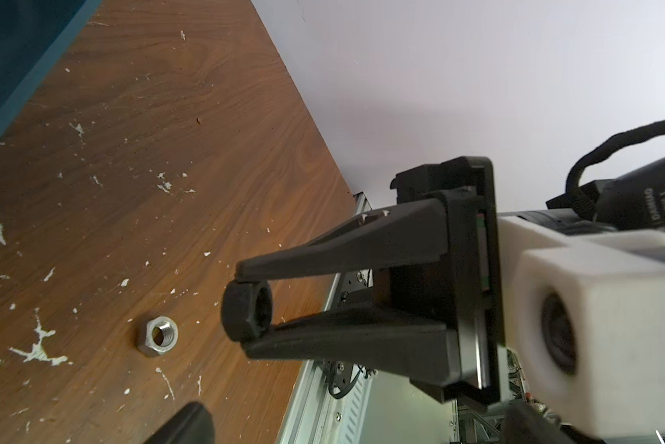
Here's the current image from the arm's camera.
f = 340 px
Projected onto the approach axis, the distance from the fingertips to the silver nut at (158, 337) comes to 12.2 cm.
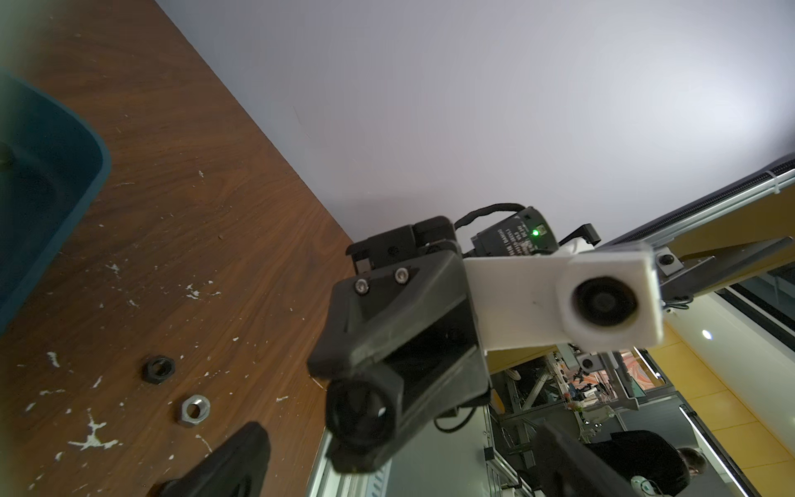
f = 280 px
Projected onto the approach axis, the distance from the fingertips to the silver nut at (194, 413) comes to 11.8 cm.
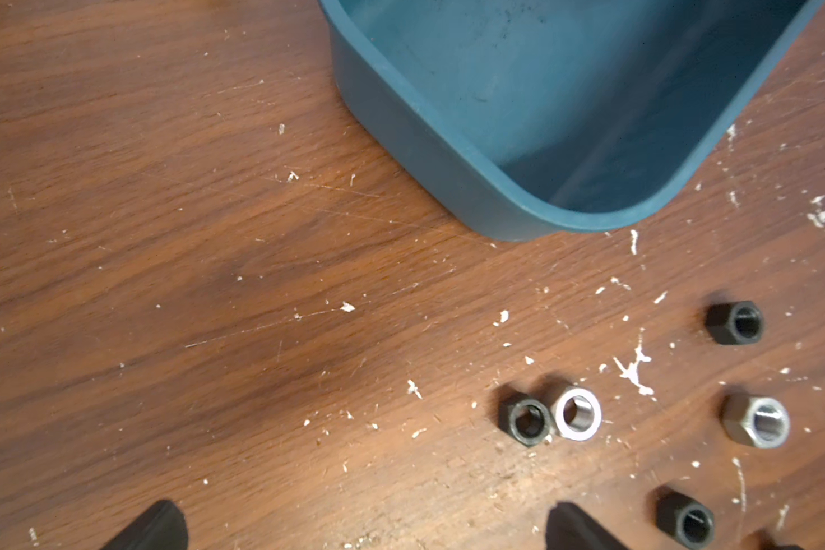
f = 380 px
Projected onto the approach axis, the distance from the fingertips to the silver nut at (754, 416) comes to 8.8 cm.
